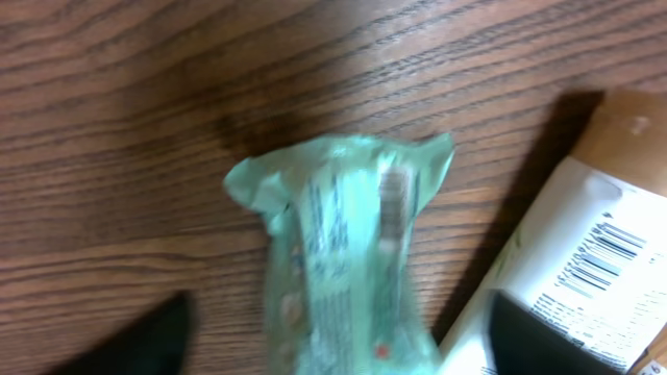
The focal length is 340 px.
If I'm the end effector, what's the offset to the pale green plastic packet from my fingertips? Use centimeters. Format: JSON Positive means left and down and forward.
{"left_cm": -0.2, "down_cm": -2.3, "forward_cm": 2.7}

